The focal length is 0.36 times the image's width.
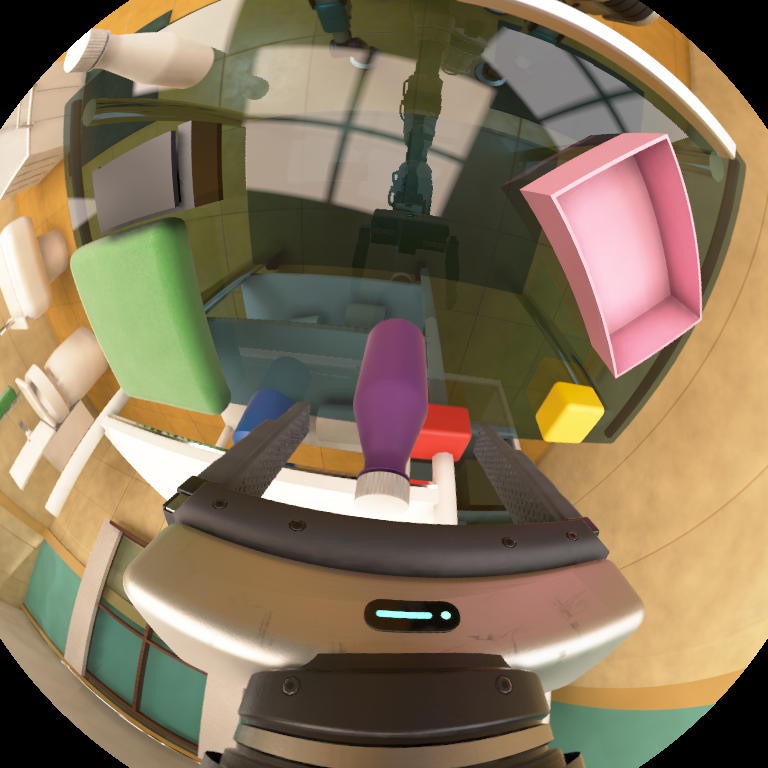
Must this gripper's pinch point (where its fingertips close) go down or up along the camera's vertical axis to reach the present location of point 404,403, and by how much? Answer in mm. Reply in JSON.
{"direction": "up", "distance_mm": 21}

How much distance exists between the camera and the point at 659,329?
0.194 metres

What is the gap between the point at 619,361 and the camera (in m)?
0.223

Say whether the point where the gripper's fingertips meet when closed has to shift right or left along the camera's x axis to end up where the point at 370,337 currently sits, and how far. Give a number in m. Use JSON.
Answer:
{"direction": "left", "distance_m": 0.021}

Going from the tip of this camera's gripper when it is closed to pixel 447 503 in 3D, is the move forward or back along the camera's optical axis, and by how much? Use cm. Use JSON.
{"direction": "forward", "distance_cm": 7.6}

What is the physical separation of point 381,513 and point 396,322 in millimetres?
173

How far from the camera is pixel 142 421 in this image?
1860mm

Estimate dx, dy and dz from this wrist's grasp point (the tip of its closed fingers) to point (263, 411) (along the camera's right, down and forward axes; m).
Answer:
(-0.160, 0.001, 0.122)

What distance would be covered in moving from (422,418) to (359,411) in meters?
0.047

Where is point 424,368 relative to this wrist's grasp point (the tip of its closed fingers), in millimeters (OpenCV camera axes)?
(27, -47, 30)

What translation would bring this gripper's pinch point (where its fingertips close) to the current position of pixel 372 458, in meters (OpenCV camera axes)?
(-0.015, 0.013, -0.034)

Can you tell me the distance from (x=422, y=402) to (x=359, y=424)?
49mm

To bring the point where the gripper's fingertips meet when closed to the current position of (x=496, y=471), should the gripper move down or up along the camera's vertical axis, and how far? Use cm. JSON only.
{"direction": "down", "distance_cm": 2.0}

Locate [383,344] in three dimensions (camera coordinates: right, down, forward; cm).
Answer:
(0.0, -3.4, 23.7)

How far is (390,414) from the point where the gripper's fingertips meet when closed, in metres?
0.024

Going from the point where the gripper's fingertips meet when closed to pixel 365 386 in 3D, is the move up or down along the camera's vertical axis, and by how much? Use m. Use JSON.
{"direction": "up", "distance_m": 0.032}

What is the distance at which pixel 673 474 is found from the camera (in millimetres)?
589

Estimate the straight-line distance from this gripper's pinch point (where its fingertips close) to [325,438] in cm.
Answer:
43.7

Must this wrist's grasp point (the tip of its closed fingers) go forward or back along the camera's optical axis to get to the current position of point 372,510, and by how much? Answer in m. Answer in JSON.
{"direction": "back", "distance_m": 0.042}

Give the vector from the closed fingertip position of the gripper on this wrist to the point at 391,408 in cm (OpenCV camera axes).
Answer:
(-0.2, -1.7, -1.7)
